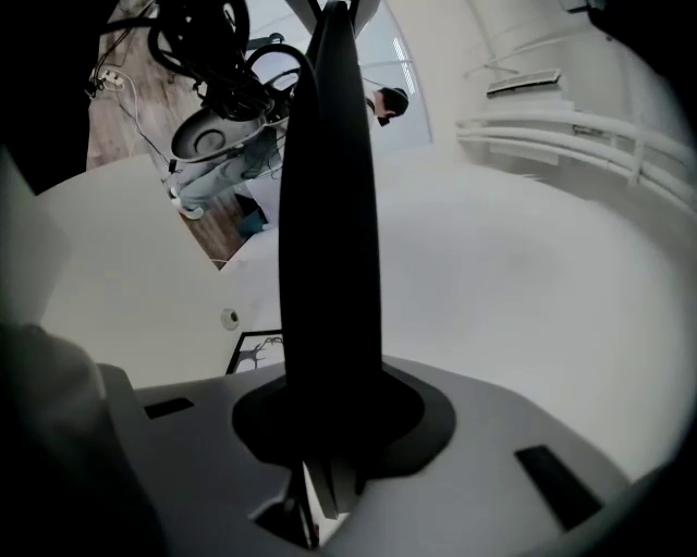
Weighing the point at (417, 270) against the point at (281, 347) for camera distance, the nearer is the point at (281, 347).
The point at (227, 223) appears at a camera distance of 1381 millimeters.
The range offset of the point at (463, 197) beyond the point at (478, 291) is 400 millimeters.
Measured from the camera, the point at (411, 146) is 1721 millimeters away.
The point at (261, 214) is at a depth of 1548 millimeters.
